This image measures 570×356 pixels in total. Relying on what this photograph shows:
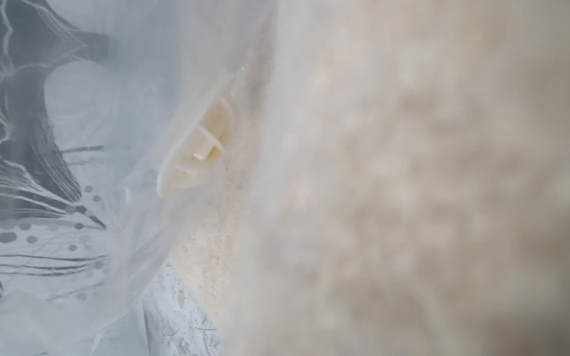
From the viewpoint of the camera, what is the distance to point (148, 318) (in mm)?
527

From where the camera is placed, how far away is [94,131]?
58.5cm

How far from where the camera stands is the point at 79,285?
602mm

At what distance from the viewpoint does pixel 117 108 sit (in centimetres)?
59.4

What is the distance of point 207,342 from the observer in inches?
13.63

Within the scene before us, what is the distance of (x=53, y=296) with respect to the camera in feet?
1.926

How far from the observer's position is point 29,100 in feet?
1.786

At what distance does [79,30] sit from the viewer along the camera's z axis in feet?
1.842

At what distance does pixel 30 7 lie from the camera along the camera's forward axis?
0.535m
